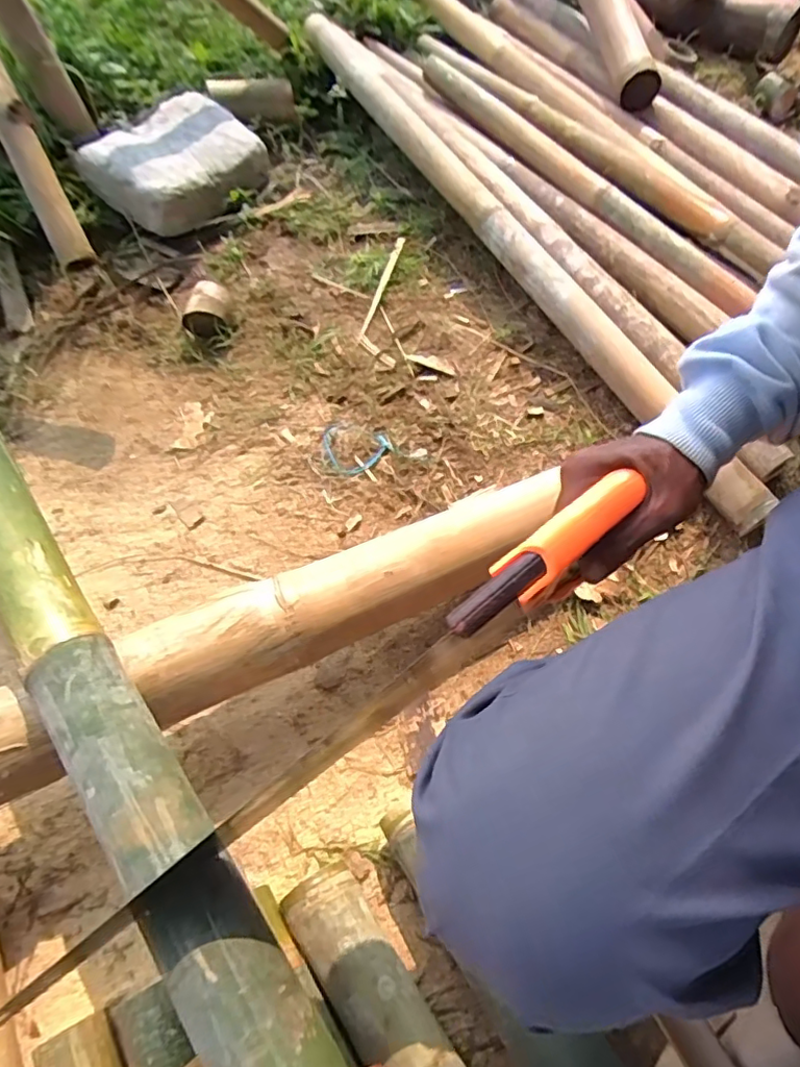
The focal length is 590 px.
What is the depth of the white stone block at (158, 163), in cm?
98.0
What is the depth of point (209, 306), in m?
0.83
